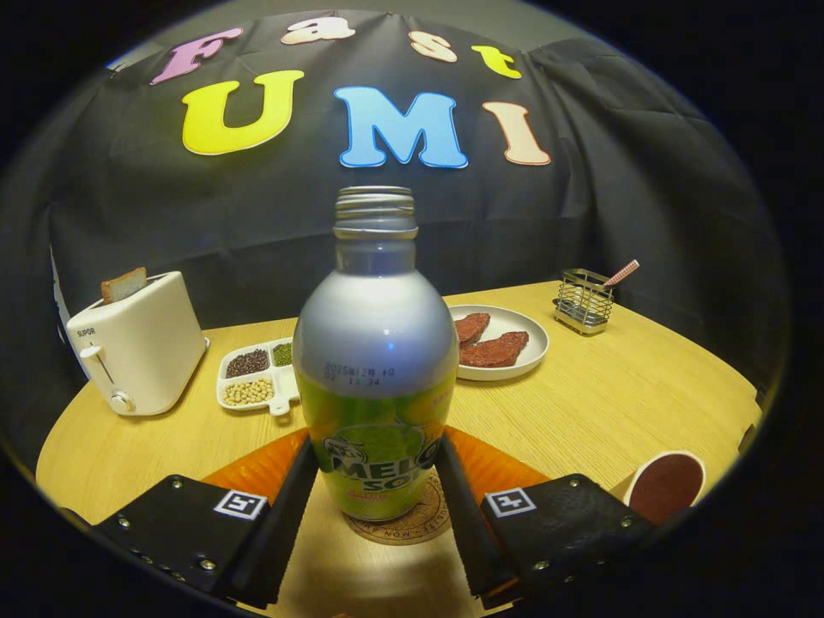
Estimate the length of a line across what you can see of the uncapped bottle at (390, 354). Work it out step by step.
Physical size ≈ 5.7 cm
Edge pixels: (293, 354), (458, 354)
Size in the image = 458 - 293 = 165 px
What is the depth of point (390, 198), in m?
0.082
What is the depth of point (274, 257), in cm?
54.5
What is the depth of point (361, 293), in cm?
8.7
